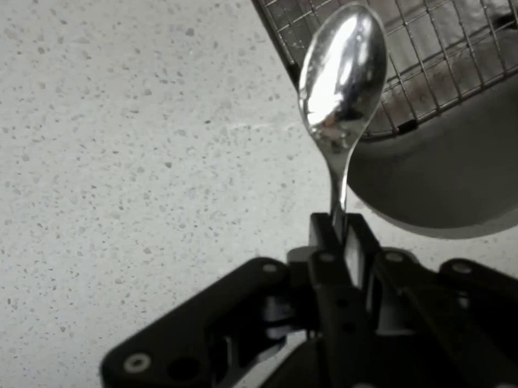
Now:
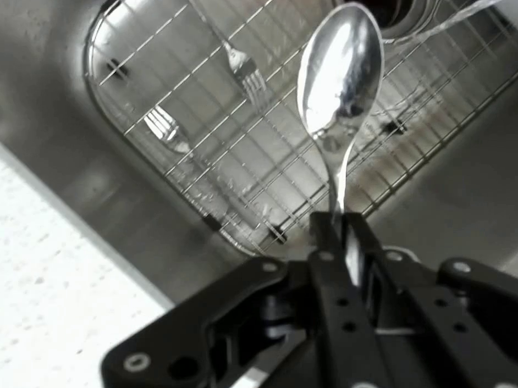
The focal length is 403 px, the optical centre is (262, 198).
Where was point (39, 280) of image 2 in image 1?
[189, 30]
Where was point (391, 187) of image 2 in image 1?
[483, 85]
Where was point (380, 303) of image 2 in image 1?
on the gripper
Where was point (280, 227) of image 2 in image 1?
hidden
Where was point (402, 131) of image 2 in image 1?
[517, 26]
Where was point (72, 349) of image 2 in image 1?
[203, 115]
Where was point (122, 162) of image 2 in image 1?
out of view
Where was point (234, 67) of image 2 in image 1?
out of view
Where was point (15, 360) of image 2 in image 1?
[144, 111]
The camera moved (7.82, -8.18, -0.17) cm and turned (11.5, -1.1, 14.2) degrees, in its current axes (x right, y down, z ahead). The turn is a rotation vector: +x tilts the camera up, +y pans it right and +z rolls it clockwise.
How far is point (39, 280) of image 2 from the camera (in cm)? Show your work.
Same point in image 1: (189, 30)
Lens distortion: small
Corrected for the turn = (189, 30) rotated by (-11.5, 1.1, -14.2) degrees = (174, 139)
Shift in y = 139 − 280 = -141 px
Pixels from centre = 139 − 198 = -59 px
Depth = (focal length × move down − pixels from centre × move ahead) / shift = (403 × (-8.18) − (-59) × (-0.17)) / (-141) = (-3296.54 − 10.03) / (-141) = -3306.57 / (-141) = 23.5 cm
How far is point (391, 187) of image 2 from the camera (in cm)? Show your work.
Same point in image 1: (483, 85)
Lens distortion: small
Corrected for the turn = (483, 85) rotated by (-11.5, 1.1, -14.2) degrees = (459, 118)
Shift in y = 118 − 187 = -69 px
Pixels from centre = 118 − 198 = -80 px
Depth = (focal length × move down − pixels from centre × move ahead) / shift = (403 × (-8.18) − (-80) × (-0.17)) / (-69) = (-3296.54 − 13.6) / (-69) = -3310.14 / (-69) = 48.0 cm
